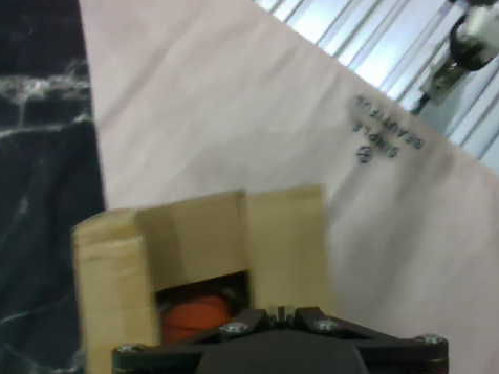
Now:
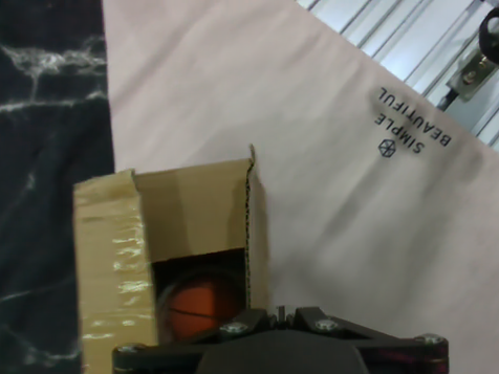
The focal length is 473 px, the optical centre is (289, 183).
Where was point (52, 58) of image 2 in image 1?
[37, 83]
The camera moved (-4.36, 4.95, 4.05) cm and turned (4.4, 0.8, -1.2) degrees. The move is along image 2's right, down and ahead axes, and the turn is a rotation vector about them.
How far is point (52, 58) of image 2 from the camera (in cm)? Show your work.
In image 1: (37, 83)
Lens distortion: small
Without the rotation = (37, 83) rotated by (-4.4, -0.8, 1.2) degrees = (34, 115)
Parallax in y = 115 − 58 = 57 px
Pixels from centre = 115 − 183 = -68 px
Depth = (focal length × move down − pixels from centre × move ahead) ÷ parallax = (473 × 4.95 − (-68) × 4.05) ÷ 57 = (2341.35 − (-275.4)) ÷ 57 = 2616.75 ÷ 57 = 45.9 cm
